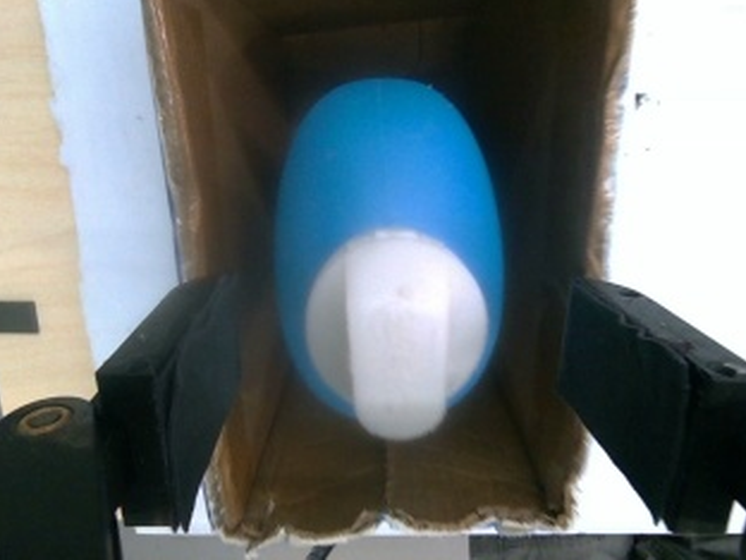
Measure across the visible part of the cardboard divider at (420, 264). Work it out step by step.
Actual span ≈ 9.6 cm
Edges: (185, 264), (601, 264)
Apparent span = 601 - 185 = 416 px
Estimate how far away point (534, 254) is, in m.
0.145
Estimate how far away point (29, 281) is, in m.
0.316
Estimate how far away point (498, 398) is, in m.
0.173
